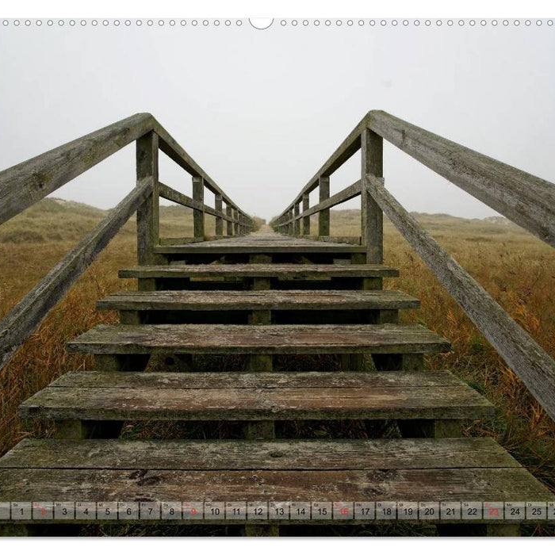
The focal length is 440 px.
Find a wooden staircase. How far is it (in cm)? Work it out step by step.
Position in the image: (262, 400)
Edges: (33, 396), (490, 405)
Span in the image = √((490 - 33)² + (405 - 396)²) = 457 px
True span ≈ 166.4 cm
Depth = focal length × true span / span in the image = 440 × 166.4 / 457 = 160.2 cm
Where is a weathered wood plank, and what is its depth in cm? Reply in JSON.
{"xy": [259, 483], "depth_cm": 131.6}
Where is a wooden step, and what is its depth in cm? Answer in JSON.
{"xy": [259, 471], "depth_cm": 136.7}
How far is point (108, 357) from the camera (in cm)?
185.1
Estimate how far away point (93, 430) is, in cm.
160.6
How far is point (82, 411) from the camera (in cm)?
152.7
